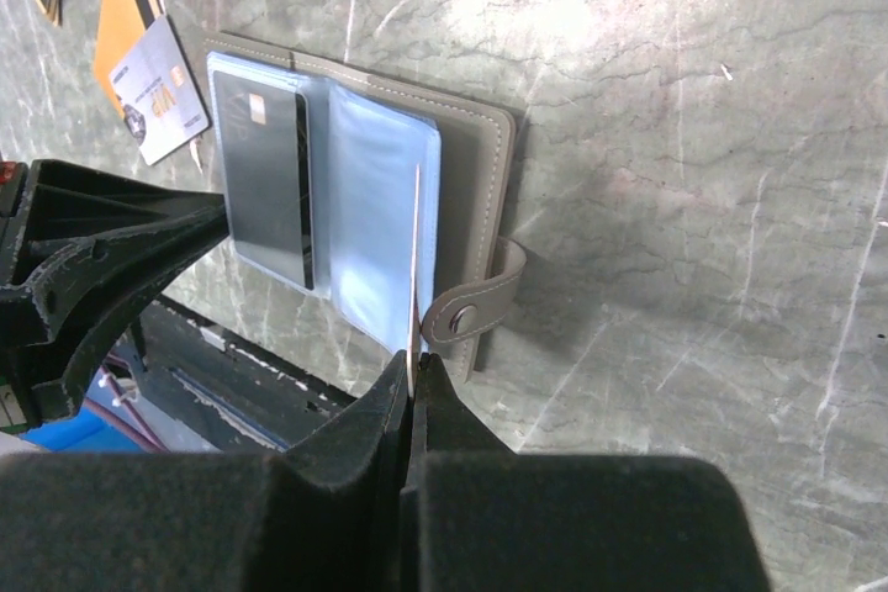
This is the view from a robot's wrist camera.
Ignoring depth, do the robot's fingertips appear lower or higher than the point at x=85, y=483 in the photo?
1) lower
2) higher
2)

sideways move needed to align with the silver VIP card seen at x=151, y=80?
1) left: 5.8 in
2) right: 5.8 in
1)

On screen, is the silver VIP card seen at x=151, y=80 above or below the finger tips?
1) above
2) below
1)

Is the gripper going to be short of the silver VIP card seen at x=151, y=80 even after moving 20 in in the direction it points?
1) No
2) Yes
1)

